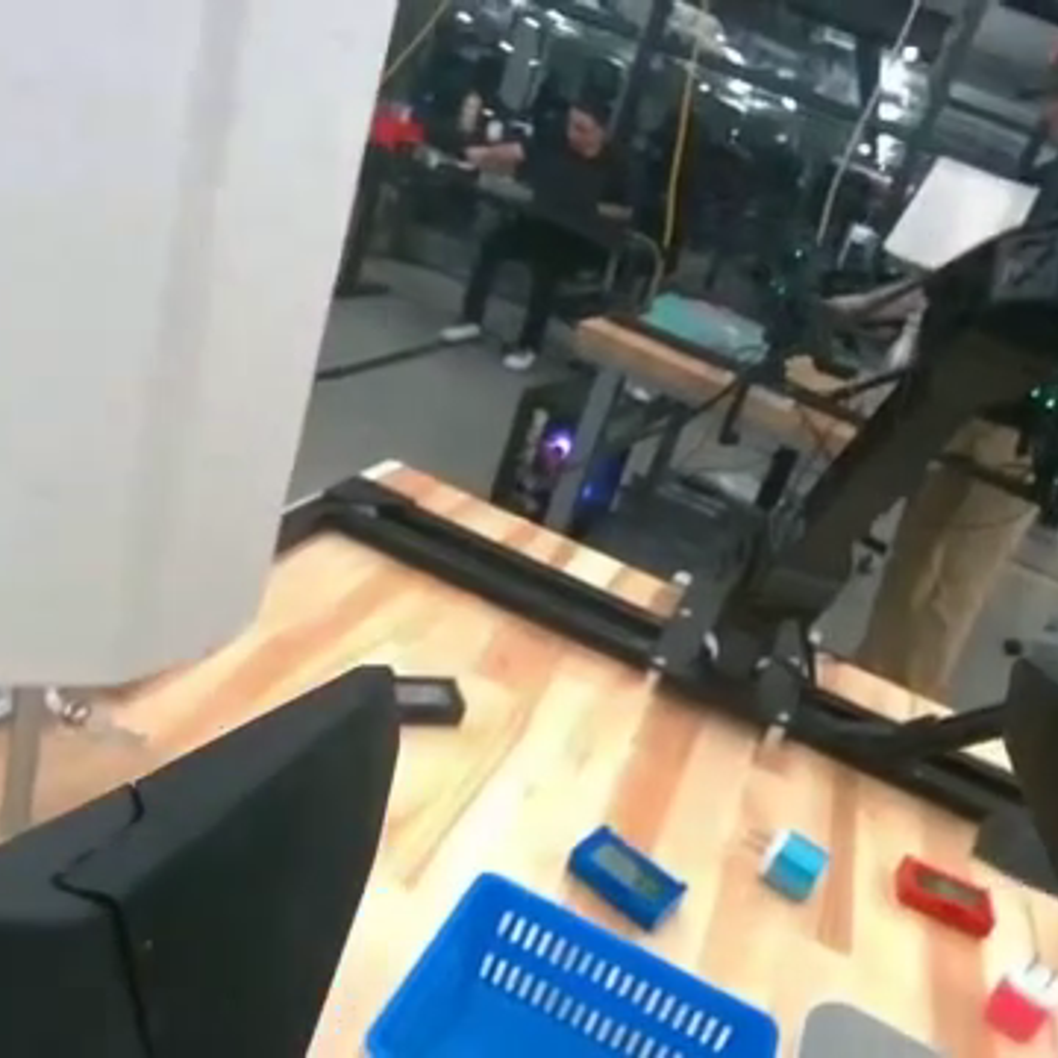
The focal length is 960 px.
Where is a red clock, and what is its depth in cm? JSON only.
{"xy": [933, 891], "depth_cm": 63.9}
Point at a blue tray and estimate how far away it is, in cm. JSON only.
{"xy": [527, 985], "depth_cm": 45.5}
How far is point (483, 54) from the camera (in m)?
4.339
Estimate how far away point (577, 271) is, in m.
4.343
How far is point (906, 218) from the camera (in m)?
2.060
